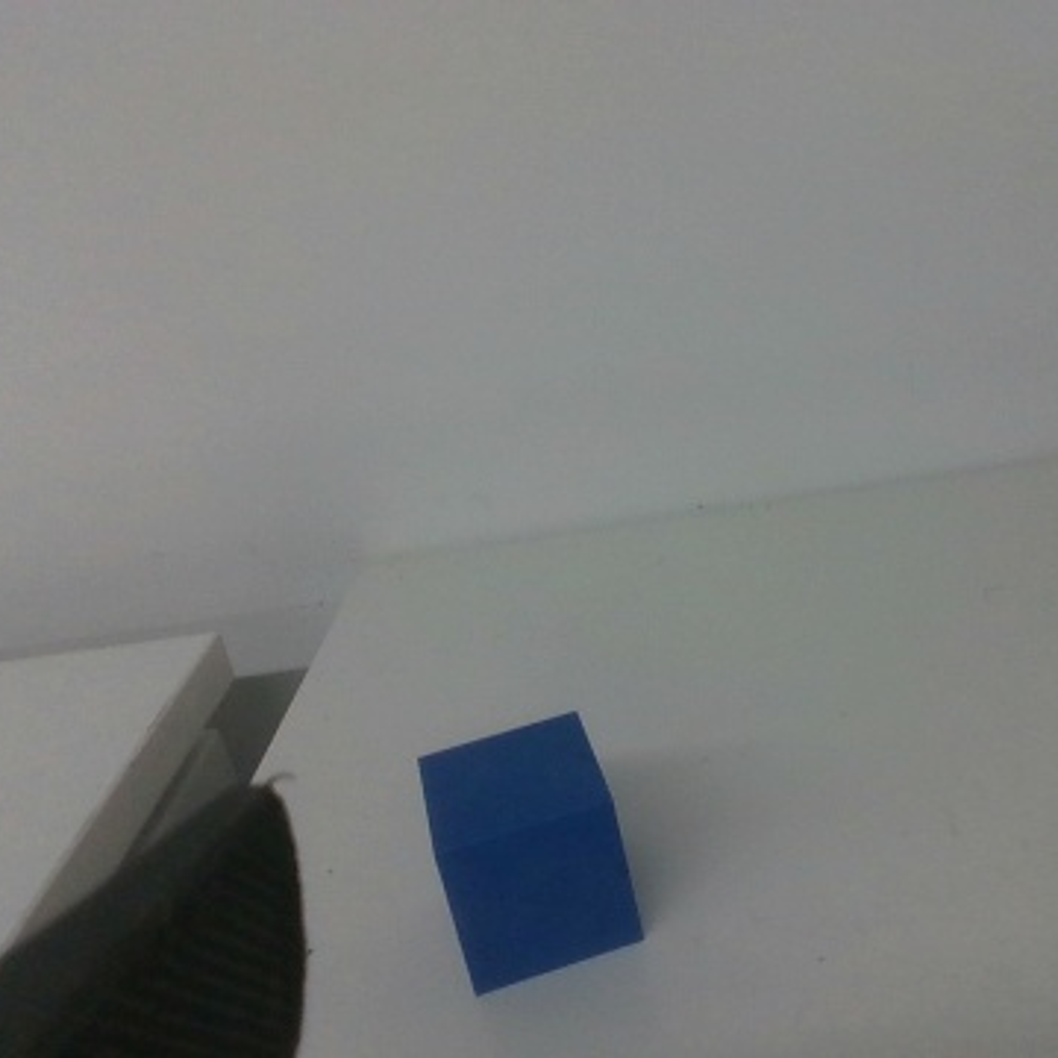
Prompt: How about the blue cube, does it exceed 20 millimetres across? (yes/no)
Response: yes

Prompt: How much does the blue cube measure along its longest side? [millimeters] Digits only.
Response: 68

